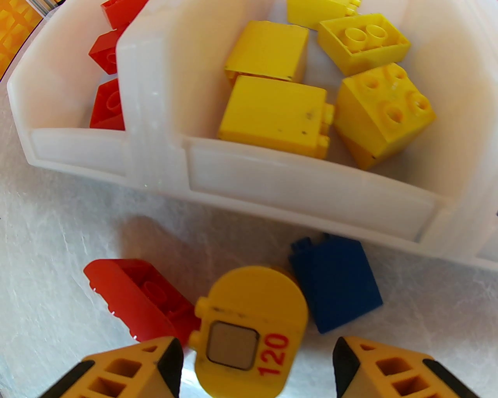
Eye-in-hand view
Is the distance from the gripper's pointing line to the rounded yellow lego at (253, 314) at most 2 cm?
Yes

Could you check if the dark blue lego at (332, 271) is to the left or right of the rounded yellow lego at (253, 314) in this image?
right

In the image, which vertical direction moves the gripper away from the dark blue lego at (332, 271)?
down

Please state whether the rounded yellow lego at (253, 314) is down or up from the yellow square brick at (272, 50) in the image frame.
down

